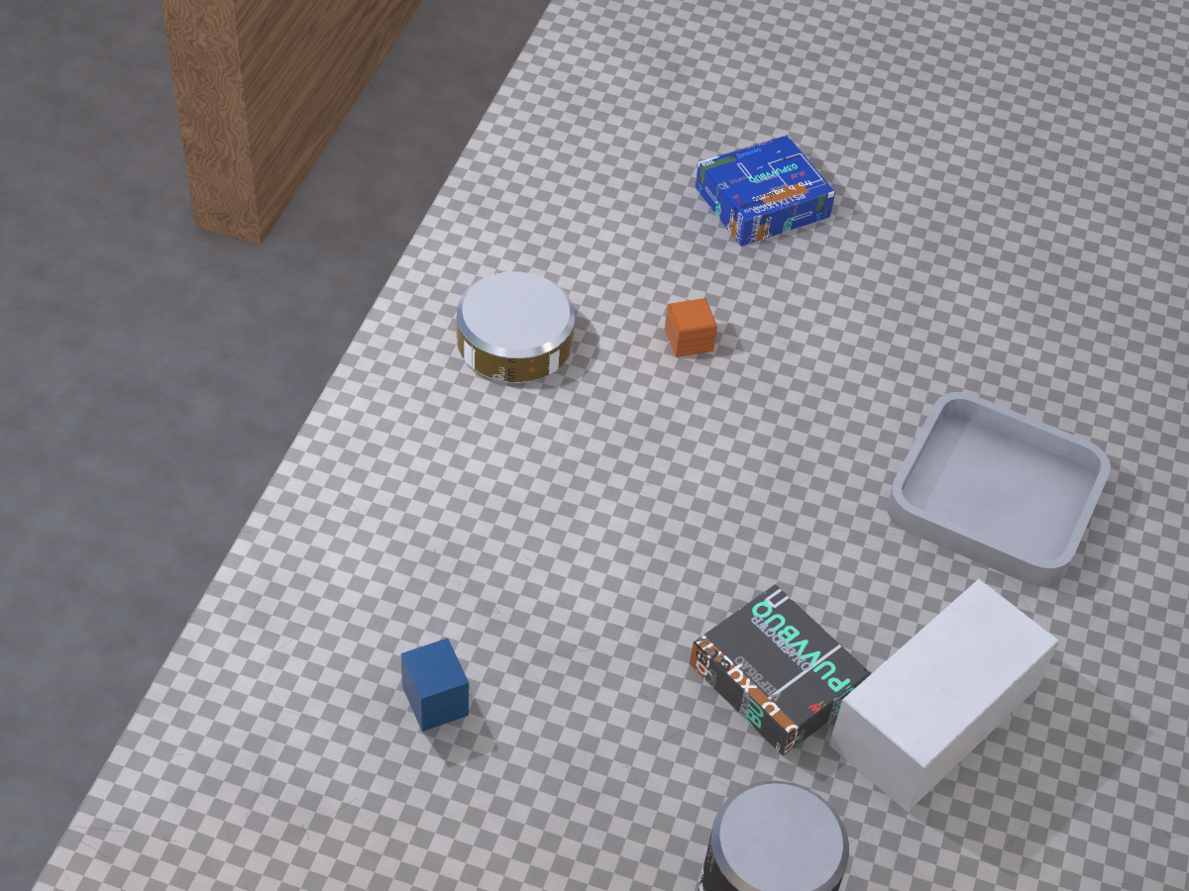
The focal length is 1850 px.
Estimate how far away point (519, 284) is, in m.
1.340
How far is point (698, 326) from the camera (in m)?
1.332
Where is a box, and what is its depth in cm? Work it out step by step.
Pixel: (778, 668)
Opposite edges: (728, 616), (831, 719)
Size in the image = sqrt((831 - 728)^2 + (719 - 616)^2) = 146 px
Real size ≈ 9.0 cm
Depth = focal length * real size / size in the image = 1850 * 9.0 / 146 = 114.0 cm
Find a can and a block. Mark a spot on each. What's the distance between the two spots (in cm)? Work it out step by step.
Can: pixel (515, 327), depth ≈ 131.3 cm
Block: pixel (435, 684), depth ≈ 111.7 cm
Difference across the image ≈ 23.2 cm
Depth difference = 131.3 - 111.7 = 19.6 cm
Total distance = sqrt(difference across the image^2 + depth difference^2) = sqrt(23.2^2 + 19.6^2) = 30.4 cm
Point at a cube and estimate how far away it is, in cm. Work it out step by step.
Pixel: (691, 327)
Opposite edges: (686, 301), (695, 353)
Size in the image = sqrt((695 - 686)^2 + (353 - 301)^2) = 53 px
Real size ≈ 3.8 cm
Depth = focal length * real size / size in the image = 1850 * 3.8 / 53 = 132.6 cm
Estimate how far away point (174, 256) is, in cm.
240.2
